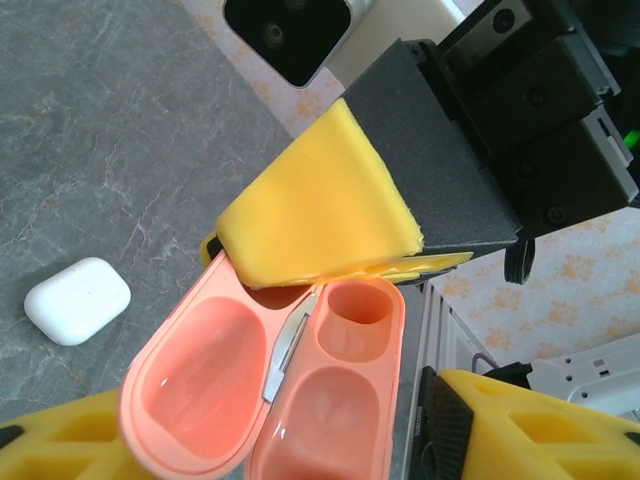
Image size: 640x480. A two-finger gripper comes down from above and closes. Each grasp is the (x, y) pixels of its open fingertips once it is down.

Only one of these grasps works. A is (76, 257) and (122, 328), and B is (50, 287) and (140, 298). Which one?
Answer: A

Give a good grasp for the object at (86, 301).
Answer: [[42, 266], [112, 341]]

